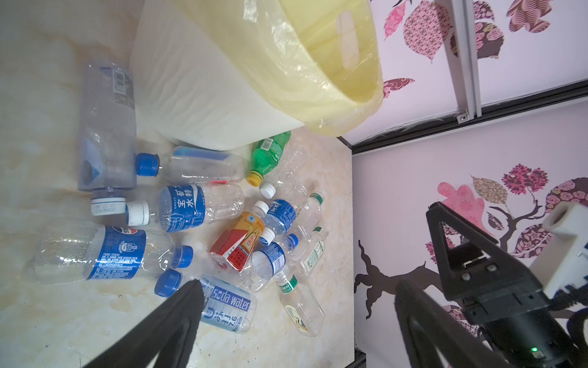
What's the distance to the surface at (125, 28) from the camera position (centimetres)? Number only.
32.3
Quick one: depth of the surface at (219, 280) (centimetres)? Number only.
32.6
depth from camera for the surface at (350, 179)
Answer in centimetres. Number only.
84.0
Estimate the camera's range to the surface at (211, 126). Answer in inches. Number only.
11.0
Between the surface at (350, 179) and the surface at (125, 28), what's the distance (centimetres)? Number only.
74.8
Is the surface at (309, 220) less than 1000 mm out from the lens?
Yes
